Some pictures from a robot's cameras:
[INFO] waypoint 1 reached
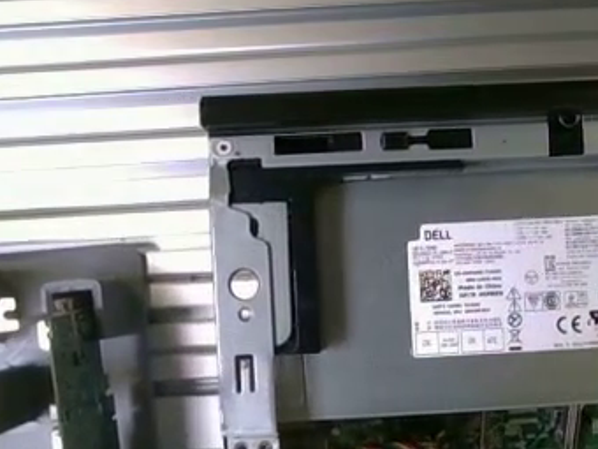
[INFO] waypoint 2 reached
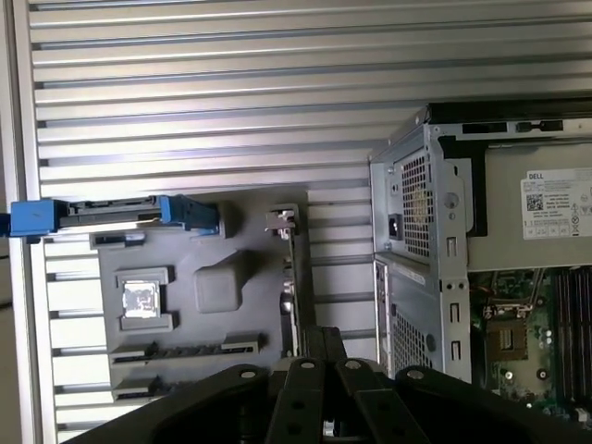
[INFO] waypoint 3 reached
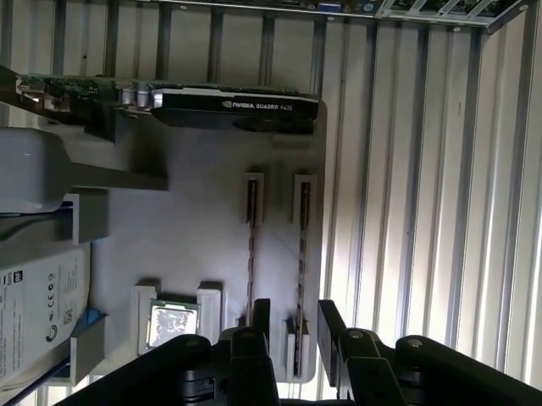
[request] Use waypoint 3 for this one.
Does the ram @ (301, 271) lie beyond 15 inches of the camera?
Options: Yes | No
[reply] No
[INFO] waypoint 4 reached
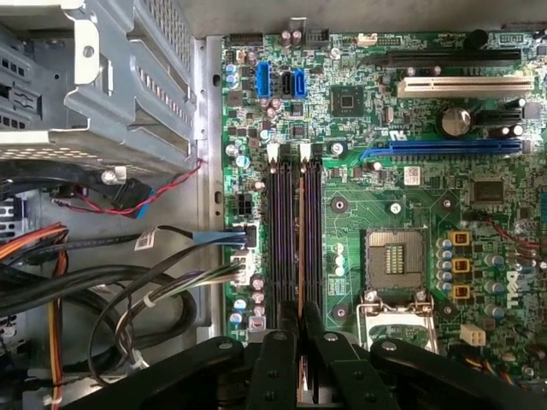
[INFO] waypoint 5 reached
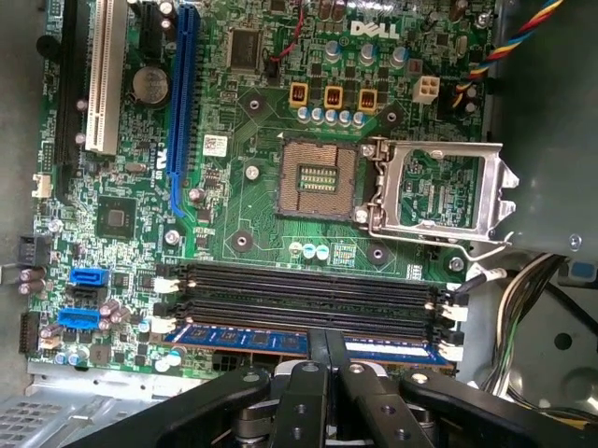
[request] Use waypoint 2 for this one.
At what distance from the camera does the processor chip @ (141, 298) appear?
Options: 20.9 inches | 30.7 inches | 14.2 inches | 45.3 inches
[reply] 14.2 inches
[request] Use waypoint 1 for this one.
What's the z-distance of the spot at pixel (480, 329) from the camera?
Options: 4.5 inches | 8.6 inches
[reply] 8.6 inches
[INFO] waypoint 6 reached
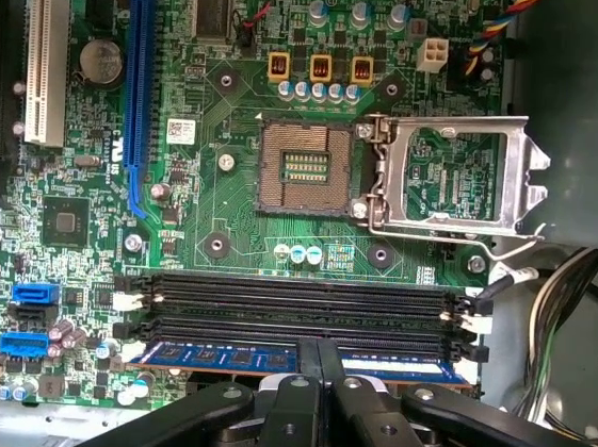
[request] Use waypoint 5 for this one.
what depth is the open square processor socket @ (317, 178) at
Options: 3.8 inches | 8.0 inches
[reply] 8.0 inches
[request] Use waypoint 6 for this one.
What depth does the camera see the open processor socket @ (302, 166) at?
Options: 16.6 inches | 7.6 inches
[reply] 7.6 inches
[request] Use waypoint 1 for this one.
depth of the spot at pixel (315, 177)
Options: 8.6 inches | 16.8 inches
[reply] 8.6 inches
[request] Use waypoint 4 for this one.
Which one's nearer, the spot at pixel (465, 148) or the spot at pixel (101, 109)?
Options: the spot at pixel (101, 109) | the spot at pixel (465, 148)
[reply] the spot at pixel (101, 109)
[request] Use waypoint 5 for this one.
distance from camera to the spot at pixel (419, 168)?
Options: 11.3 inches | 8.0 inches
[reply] 8.0 inches
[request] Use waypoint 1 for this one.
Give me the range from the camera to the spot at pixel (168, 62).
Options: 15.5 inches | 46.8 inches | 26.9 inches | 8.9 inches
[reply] 15.5 inches
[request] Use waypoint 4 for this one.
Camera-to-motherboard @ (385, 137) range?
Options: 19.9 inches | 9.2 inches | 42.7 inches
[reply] 9.2 inches
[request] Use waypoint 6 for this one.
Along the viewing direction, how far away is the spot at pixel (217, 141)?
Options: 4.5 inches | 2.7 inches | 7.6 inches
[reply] 7.6 inches
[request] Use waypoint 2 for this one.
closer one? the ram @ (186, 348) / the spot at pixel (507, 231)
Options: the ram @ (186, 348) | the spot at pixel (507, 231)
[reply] the spot at pixel (507, 231)
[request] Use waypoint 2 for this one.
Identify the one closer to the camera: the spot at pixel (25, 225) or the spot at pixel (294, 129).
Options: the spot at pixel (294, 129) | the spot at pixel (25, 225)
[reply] the spot at pixel (25, 225)
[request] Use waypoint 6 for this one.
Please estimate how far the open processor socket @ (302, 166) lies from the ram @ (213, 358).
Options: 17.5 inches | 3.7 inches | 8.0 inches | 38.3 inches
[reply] 3.7 inches
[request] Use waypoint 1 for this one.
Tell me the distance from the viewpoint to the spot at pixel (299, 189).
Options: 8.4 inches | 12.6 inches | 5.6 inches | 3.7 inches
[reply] 8.4 inches
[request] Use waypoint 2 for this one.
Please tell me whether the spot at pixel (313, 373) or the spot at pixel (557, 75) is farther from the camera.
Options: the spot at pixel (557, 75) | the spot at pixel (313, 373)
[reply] the spot at pixel (557, 75)
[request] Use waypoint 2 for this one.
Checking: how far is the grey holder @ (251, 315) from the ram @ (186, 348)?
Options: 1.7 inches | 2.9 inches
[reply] 2.9 inches
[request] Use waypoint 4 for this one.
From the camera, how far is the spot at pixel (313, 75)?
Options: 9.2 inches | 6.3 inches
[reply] 9.2 inches
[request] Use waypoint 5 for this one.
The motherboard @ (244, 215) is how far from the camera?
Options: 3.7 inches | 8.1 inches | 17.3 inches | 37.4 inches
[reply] 8.1 inches
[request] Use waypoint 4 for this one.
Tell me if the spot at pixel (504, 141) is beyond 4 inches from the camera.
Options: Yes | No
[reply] Yes
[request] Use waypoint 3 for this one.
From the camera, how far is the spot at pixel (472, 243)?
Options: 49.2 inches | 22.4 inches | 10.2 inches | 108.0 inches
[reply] 10.2 inches
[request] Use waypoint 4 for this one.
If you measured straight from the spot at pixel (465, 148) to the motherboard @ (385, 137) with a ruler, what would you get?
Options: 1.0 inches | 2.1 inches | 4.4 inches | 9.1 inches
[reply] 2.1 inches
